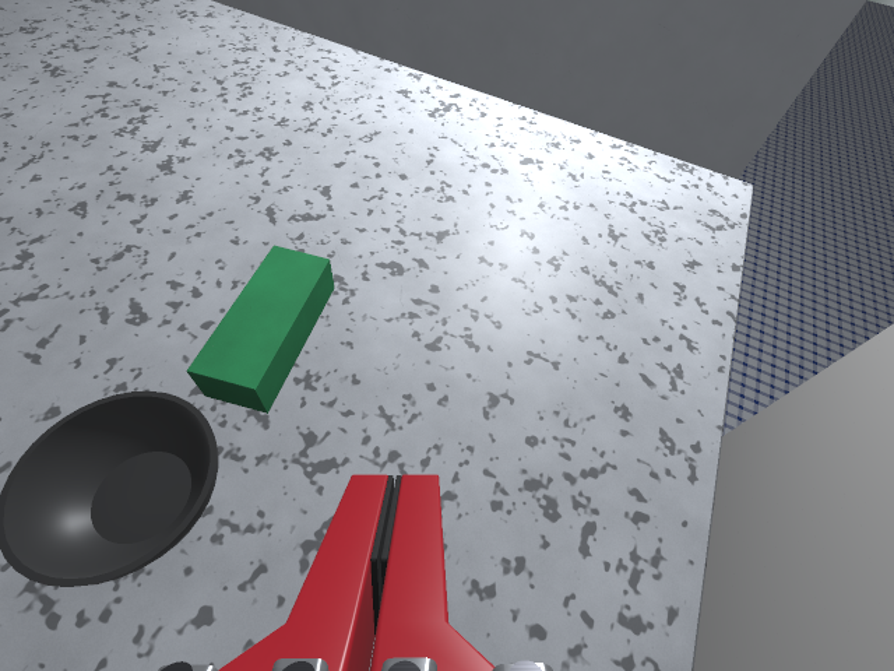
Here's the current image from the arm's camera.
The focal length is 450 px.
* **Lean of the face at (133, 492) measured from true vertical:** 90 degrees
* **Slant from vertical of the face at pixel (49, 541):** 32 degrees
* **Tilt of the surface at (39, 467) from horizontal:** 73 degrees
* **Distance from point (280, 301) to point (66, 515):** 15cm
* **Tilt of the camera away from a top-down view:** 36 degrees
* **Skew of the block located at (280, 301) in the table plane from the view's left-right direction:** 76 degrees
